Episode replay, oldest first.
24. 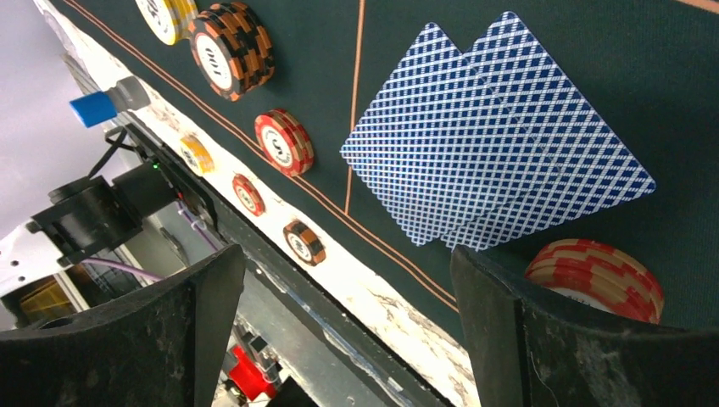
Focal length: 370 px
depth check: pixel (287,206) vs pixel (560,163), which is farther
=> Pixel (287,206)
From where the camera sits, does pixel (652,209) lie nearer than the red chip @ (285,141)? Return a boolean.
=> True
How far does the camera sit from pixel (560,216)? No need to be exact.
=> 12cm
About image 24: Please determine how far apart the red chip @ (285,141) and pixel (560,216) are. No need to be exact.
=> 14cm
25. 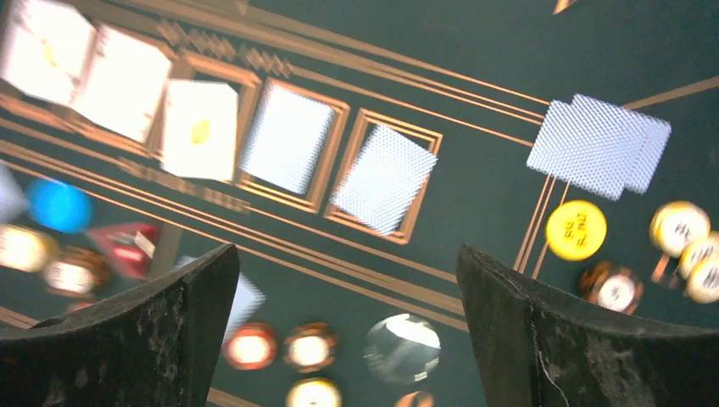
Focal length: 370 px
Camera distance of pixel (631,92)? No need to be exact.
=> 32cm
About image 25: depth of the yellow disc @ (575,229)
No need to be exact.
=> 32cm
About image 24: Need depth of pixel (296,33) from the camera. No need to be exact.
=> 16cm
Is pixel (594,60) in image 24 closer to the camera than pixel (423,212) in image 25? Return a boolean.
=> True
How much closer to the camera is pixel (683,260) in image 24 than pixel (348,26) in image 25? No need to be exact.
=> 24cm
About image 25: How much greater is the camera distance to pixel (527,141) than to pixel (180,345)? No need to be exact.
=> 23cm
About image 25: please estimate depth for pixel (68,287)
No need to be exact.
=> 35cm
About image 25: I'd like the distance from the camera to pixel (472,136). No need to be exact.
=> 33cm
